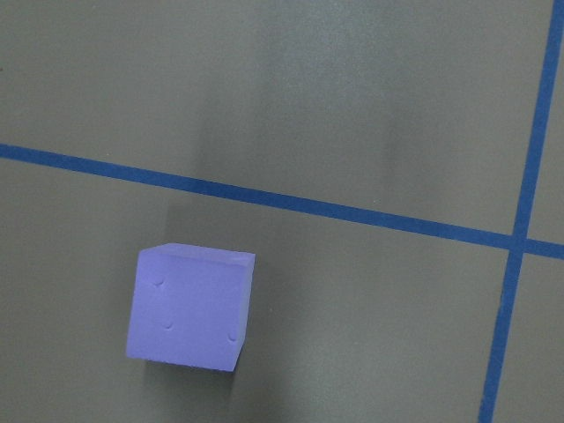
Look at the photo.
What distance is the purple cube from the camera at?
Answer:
227 mm
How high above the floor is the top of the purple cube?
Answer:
61 mm
